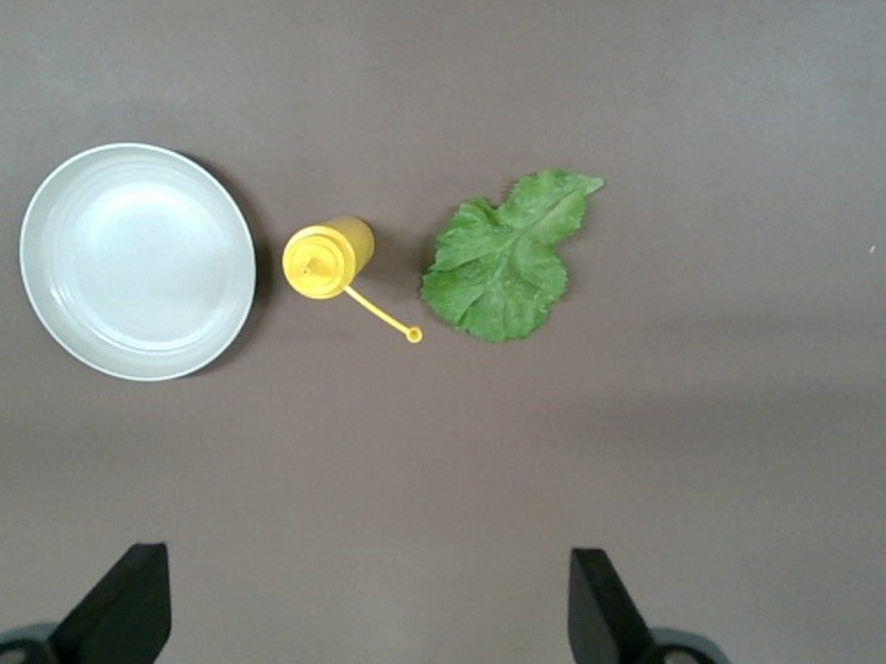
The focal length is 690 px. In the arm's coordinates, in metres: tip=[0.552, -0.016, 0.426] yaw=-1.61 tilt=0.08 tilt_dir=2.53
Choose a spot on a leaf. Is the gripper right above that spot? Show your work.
Leaf: pixel (496, 276)
Where the gripper would land: (424, 294)
Gap right in the picture ≈ 0.060 m
Gap up in the picture ≈ 0.015 m
Picture right, in the arm's axes = (cos(yaw), sin(yaw)) = (cos(-1.61), sin(-1.61)) = (-0.039, -0.999)
Picture up, in the arm's axes = (-sin(yaw), cos(yaw)) = (0.999, -0.039)
Move = gap right × picture right + gap up × picture up = 0.060 × (-0.039, -0.999) + 0.015 × (0.999, -0.039) = (0.013, -0.061) m
Goal = tip + move = (0.552, -0.016) + (0.013, -0.061) = (0.565, -0.077) m
Length of the move = √(0.013² + (-0.061)²) = 0.062 m
Lined up (within 0.02 m)? 0.062 ≥ 0.02, so no
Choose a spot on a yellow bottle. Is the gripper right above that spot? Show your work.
Yellow bottle: pixel (323, 255)
Where the gripper would land: (424, 294)
Gap right in the picture ≈ -0.060 m
Gap up in the picture ≈ 0.048 m
Picture right, in the arm's axes = (cos(yaw), sin(yaw)) = (cos(-1.61), sin(-1.61)) = (-0.039, -0.999)
Picture up, in the arm's axes = (-sin(yaw), cos(yaw)) = (0.999, -0.039)
Move = gap right × picture right + gap up × picture up = -0.060 × (-0.039, -0.999) + 0.048 × (0.999, -0.039) = (0.050, 0.058) m
Goal = tip + move = (0.552, -0.016) + (0.050, 0.058) = (0.602, 0.042) m
Length of the move = √(0.050² + 0.058²) = 0.077 m
Lined up (within 0.02 m)? 0.077 ≥ 0.02, so no
